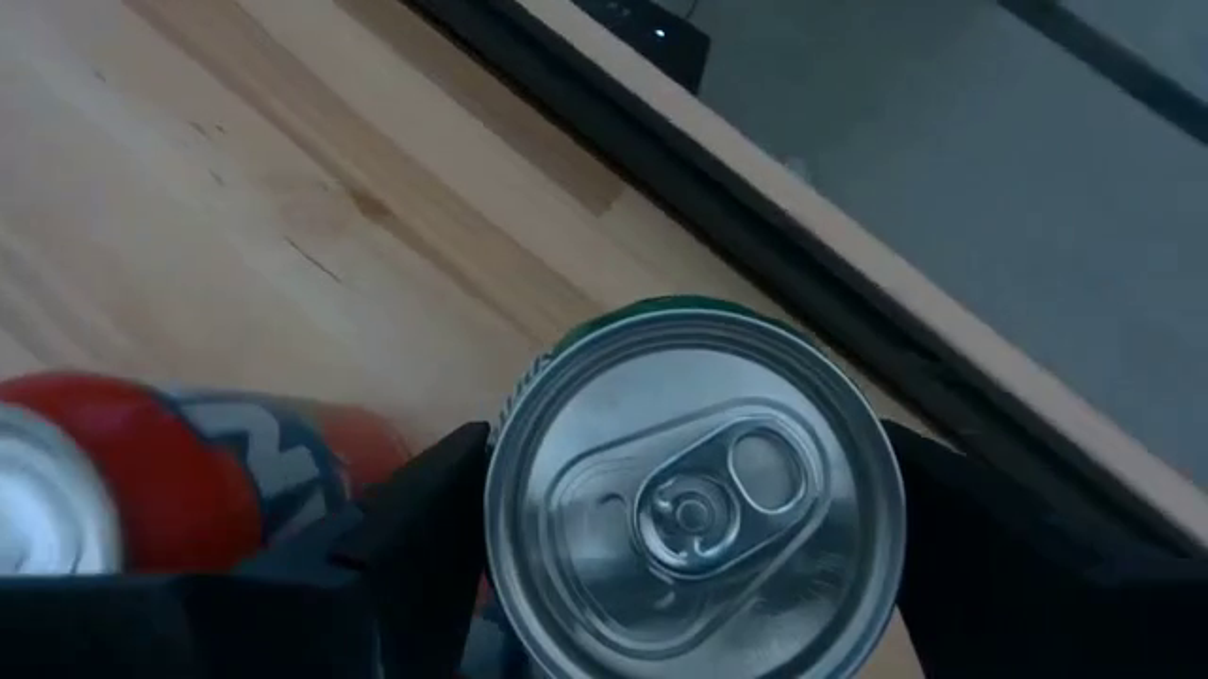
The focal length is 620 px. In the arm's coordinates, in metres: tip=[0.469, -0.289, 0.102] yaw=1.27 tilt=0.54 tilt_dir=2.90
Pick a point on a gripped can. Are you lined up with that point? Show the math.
Gripped can: pixel (699, 502)
Going straight down, the gripper lands at: (667, 444)
Error right in the picture ≈ 0.001 m
Error up in the picture ≈ -0.008 m
Picture right, in the arm's axes = (cos(yaw), sin(yaw)) = (cos(1.27), sin(1.27)) = (0.296, 0.955)
Picture up, in the arm's axes = (-sin(yaw), cos(yaw)) = (-0.955, 0.296)
Move = error right × picture right + error up × picture up = 0.001 × (0.296, 0.955) + (-0.008) × (-0.955, 0.296) = (0.008, -0.001) m
New position = tip + move = (0.469, -0.289) + (0.008, -0.001) = (0.477, -0.290) m
Distance to move = √(0.008² + (-0.001)²) = 0.008 m
Lined up (within 0.02 m)? 0.008 < 0.02, so yes
